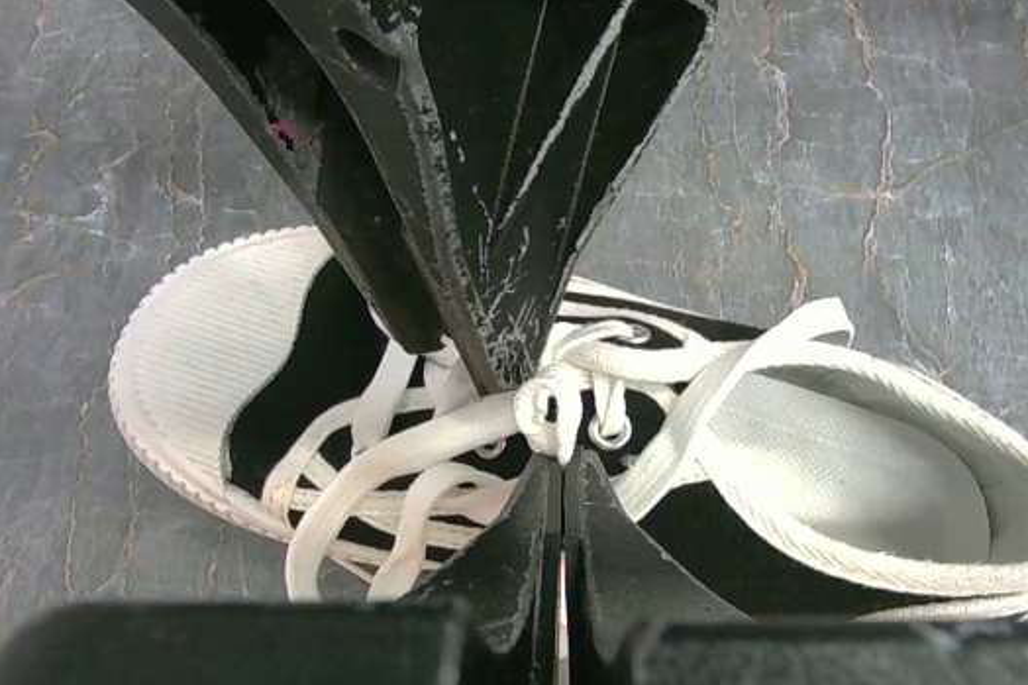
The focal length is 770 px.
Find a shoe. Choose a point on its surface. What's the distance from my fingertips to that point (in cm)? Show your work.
Where the fingertips would meet: pixel (565, 470), depth ≈ 14.9 cm
Shoe: pixel (809, 474), depth ≈ 20.3 cm
Forward = object depth - fingertip depth = 20.3 - 14.9 = 5.4 cm
Right of the fingertips ≈ 6.4 cm
Down from the fingertips ≈ 0.8 cm
Straight-line distance = sqrt(forward^2 + right^2 + down^2) = sqrt(5.4^2 + 6.4^2 + 0.8^2) = 8.4 cm
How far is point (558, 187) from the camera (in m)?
0.135
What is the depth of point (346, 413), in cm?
18.5
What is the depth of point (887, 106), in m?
0.292
